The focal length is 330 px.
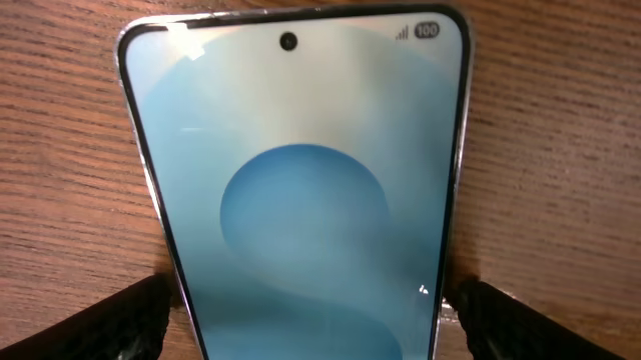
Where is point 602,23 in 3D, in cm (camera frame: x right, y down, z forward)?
(6.0, -3.4, 6.9)

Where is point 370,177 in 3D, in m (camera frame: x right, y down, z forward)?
(0.011, -0.001, 0.075)

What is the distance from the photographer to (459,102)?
0.240 feet

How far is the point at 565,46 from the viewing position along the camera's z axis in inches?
2.78

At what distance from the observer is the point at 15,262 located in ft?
0.302

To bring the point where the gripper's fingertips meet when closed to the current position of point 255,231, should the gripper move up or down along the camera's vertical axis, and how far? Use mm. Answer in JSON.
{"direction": "up", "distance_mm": 21}

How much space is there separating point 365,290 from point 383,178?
33 mm

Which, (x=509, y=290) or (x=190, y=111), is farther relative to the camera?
(x=509, y=290)

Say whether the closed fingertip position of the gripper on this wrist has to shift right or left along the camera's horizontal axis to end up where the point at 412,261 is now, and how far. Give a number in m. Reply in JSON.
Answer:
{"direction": "right", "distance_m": 0.025}

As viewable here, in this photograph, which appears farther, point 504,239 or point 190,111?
point 504,239

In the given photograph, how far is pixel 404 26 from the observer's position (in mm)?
66

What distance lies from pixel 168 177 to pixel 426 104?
0.061 m

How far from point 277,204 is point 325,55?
34 millimetres

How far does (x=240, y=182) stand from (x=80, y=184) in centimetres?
4.4

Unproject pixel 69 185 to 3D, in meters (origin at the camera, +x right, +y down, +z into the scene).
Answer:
(-0.065, 0.001, 0.083)

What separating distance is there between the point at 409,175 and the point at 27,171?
95 mm

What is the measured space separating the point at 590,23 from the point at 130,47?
9.8cm

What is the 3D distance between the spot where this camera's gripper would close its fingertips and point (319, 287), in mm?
10

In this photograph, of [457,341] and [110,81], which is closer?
[110,81]

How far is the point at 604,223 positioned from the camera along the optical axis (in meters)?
0.088

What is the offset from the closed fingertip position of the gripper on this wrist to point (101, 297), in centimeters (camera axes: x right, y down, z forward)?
(-6.5, 0.1, 0.2)

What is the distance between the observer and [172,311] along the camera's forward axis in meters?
0.099

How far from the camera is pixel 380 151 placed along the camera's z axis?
7.4 cm

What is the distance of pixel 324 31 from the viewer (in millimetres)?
64

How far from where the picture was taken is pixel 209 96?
0.220 feet
